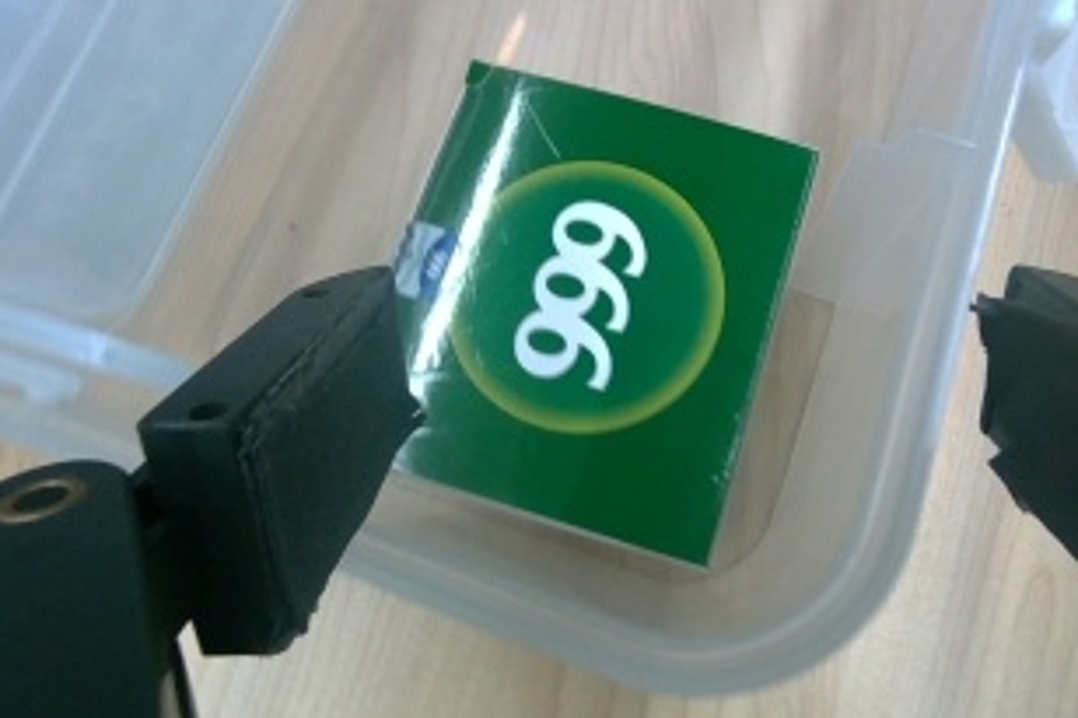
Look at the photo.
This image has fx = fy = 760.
Q1. Let me know whether the green box at (593,260) exceeds 0.11 m in width. (yes/no)
A1. no

Q2. what is distance of the green box at (593,260) to the camera
Round it.
A2. It's about 0.15 m away.

